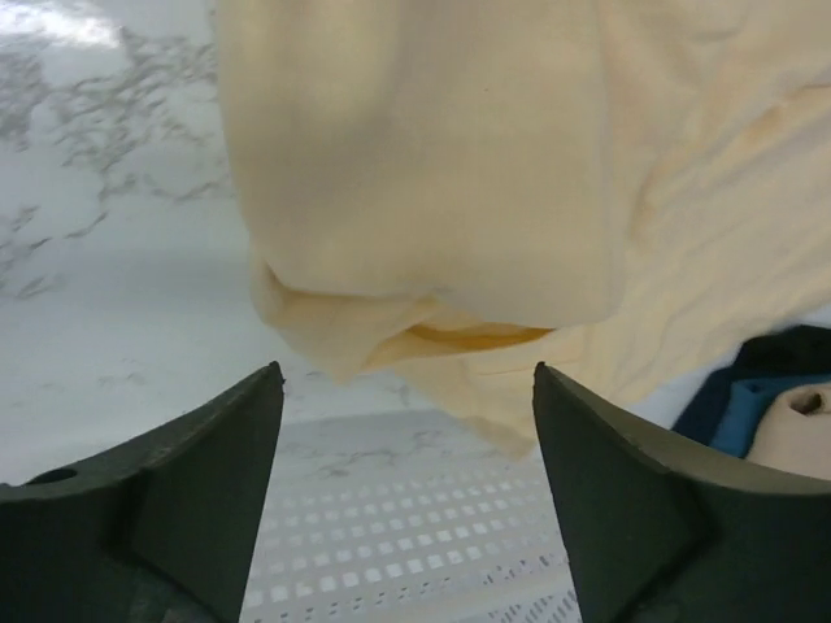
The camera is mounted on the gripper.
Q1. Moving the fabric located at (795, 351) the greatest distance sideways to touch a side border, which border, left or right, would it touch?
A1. left

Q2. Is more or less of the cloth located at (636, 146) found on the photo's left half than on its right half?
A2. less

